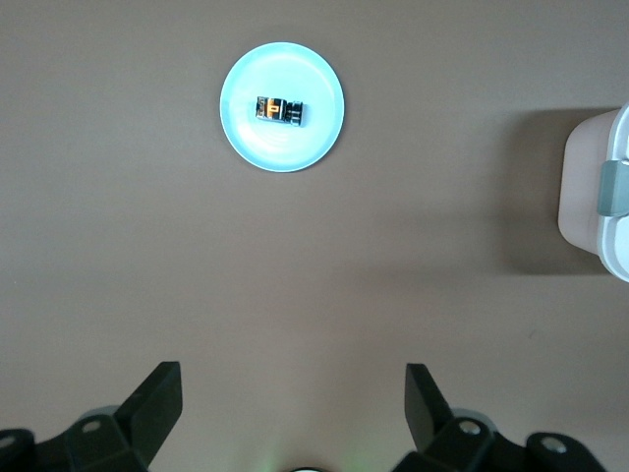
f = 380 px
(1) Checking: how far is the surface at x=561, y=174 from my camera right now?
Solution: Approximately 584 mm.
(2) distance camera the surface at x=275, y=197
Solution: Approximately 604 mm.
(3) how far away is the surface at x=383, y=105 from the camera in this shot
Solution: Approximately 575 mm.
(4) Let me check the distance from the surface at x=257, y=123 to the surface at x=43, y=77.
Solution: Approximately 338 mm.
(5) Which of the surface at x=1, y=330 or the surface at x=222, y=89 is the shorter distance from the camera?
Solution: The surface at x=222, y=89.
